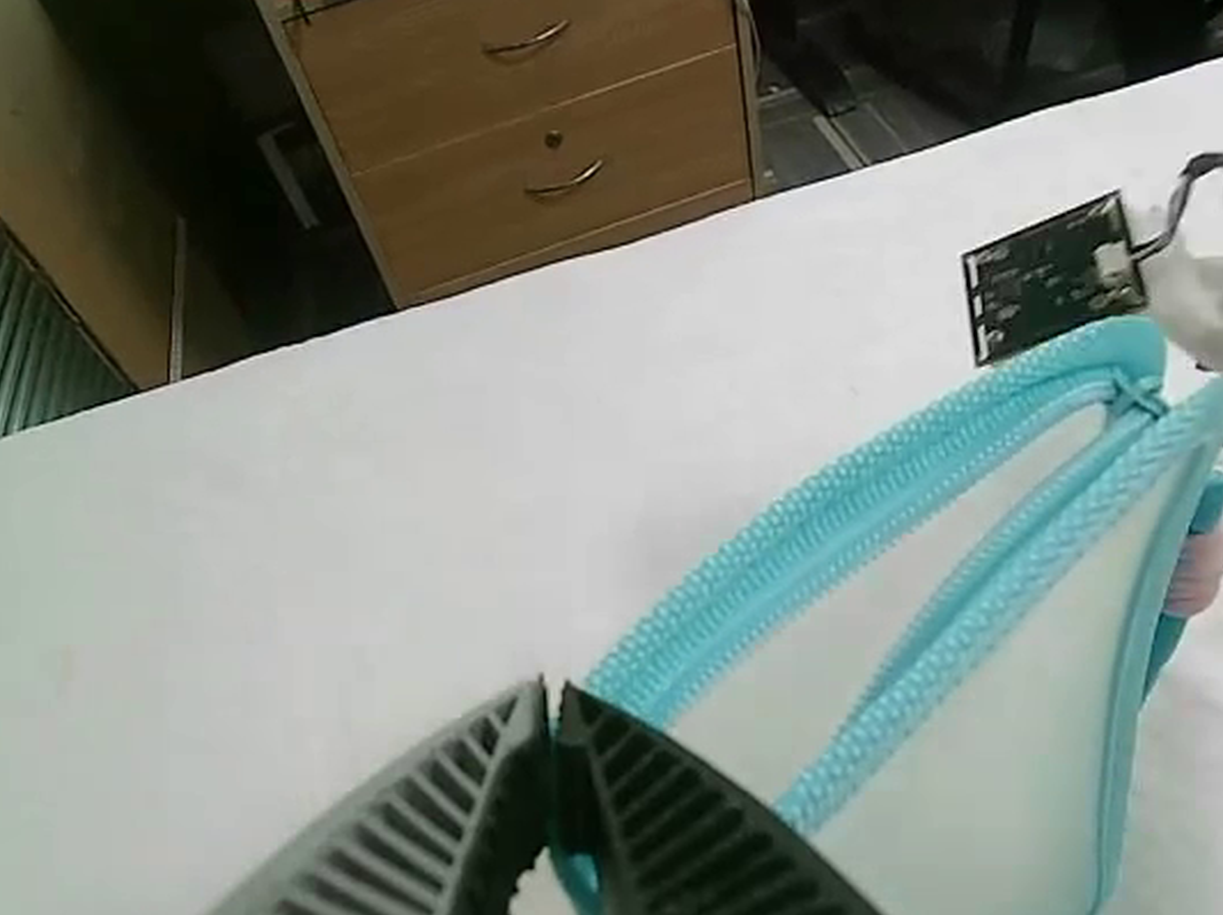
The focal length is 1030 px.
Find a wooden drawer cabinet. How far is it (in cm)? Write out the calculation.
Position in the image: (540, 106)
Opposite edges: (317, 127), (746, 127)
Apparent size = 746 - 317 = 429 px
Physical size ≈ 67.4 cm
Depth = focal length * physical size / apparent size = 1030 * 67.4 / 429 = 161.8 cm
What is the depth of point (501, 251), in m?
1.753
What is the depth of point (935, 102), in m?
2.393
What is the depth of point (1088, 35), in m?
2.213
